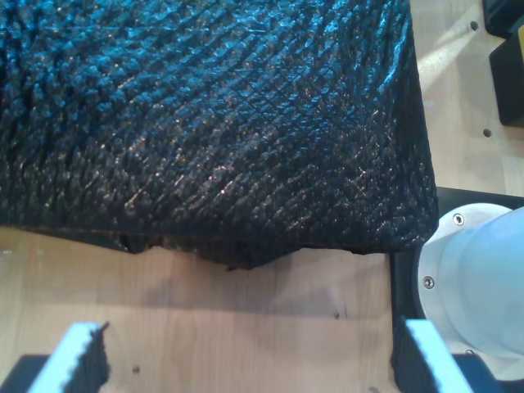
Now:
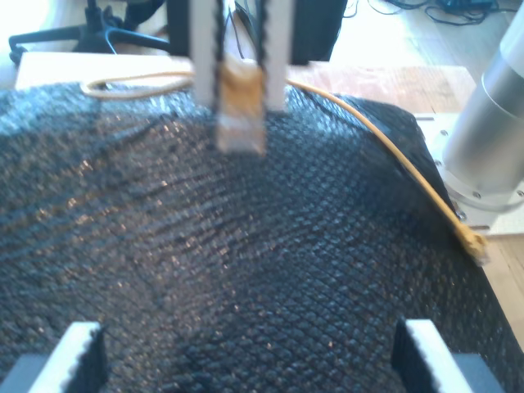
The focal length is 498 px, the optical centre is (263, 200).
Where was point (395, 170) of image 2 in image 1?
out of view
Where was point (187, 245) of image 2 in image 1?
out of view
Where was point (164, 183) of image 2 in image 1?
out of view
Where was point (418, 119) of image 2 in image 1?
out of view
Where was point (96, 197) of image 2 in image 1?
out of view
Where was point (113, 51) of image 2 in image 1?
out of view
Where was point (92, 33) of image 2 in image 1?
out of view
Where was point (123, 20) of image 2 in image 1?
out of view
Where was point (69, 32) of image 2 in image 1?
out of view
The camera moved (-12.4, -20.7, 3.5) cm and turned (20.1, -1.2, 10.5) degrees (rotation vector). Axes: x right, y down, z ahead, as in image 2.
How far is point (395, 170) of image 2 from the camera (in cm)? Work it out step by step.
In image 1: out of view, so can't triangulate
Depth by eye ≈ 47.1 cm
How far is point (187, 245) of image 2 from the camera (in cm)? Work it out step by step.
In image 1: out of view, so can't triangulate
Depth by eye ≈ 39.3 cm
